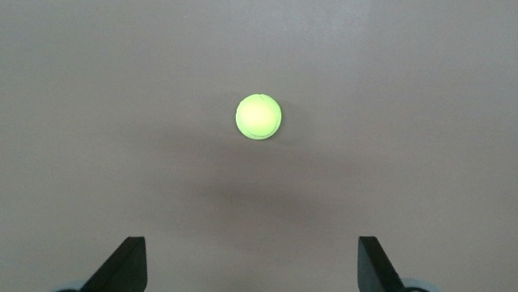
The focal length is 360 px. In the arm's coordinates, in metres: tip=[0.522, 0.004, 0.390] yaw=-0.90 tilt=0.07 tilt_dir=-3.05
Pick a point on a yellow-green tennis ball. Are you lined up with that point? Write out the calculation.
Yellow-green tennis ball: pixel (259, 111)
Where the gripper would land: (278, 113)
Error right in the image ≈ -0.027 m
Error up in the image ≈ 0.005 m
Image right, in the arm's axes = (cos(yaw), sin(yaw)) = (cos(-0.90), sin(-0.90)) = (0.622, -0.783)
Image up, in the arm's axes = (-sin(yaw), cos(yaw)) = (0.783, 0.622)
Move = error right × image right + error up × image up = -0.027 × (0.622, -0.783) + 0.005 × (0.783, 0.622) = (-0.013, 0.024) m
Target = tip + move = (0.522, 0.004) + (-0.013, 0.024) = (0.509, 0.028) m
Length of the move = √((-0.013)² + 0.024²) = 0.027 m
Lined up (within 0.02 m)? 0.027 ≥ 0.02, so no
